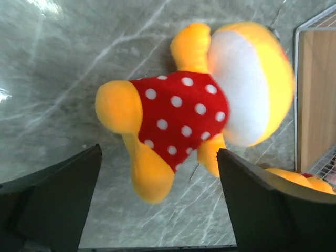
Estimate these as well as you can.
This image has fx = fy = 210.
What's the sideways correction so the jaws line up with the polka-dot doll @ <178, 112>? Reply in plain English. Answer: Measured left/right from the fingertips, the polka-dot doll @ <178, 112> sits 0.6 inches right.
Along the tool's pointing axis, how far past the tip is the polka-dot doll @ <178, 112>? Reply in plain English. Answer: The polka-dot doll @ <178, 112> lies ahead of the gripper tips, along the gripper axis, by 1.0 inches.
